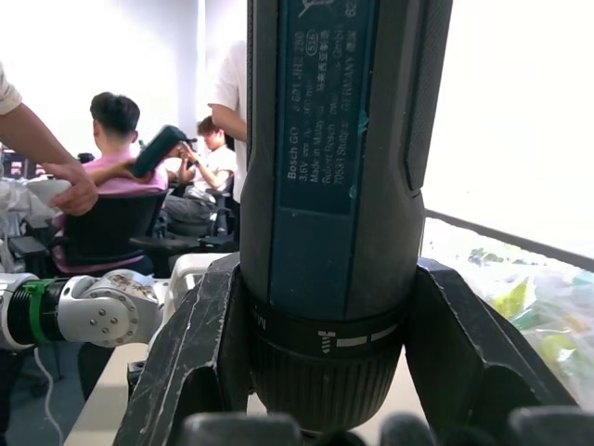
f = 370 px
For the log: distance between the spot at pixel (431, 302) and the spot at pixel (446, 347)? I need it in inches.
Best guess: 0.4 in.

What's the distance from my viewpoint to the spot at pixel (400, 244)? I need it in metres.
Estimated at 0.067 m.

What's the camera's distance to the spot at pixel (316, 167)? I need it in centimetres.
Close to 6.1 cm.

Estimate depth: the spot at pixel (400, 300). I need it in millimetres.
73 mm, roughly.

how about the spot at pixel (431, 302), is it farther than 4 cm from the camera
yes

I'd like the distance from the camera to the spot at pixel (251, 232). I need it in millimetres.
72 mm.

